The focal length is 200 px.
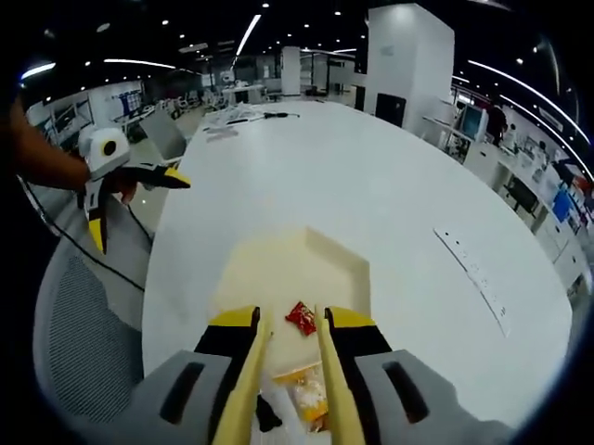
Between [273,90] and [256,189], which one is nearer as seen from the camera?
[256,189]

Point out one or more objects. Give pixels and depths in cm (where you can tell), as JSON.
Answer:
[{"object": "white table", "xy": [372, 185], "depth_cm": 47.1}, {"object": "tray", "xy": [269, 269], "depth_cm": 28.9}, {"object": "grey mesh chair", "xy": [79, 343]}, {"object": "red candy", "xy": [299, 316], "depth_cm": 22.7}]

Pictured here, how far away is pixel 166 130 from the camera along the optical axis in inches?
46.79

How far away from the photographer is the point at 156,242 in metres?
0.33

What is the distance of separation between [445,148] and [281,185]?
336.6 cm

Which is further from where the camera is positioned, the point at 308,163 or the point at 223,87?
the point at 223,87

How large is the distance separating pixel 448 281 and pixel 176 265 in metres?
0.48

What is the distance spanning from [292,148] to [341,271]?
48.7cm

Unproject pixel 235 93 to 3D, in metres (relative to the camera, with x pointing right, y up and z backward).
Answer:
(-1.622, 3.600, -4.379)

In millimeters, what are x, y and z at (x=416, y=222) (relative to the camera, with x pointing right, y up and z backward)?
(266, 1, -369)

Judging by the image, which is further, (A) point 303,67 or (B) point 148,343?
(A) point 303,67

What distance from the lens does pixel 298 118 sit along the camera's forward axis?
997 millimetres

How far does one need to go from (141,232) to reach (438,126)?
358.2 centimetres

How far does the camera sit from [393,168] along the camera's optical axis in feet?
1.81

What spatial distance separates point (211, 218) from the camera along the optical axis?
381 millimetres

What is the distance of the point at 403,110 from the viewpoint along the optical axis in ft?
6.78

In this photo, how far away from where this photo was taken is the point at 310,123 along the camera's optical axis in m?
0.90

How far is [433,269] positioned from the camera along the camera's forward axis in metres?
0.28
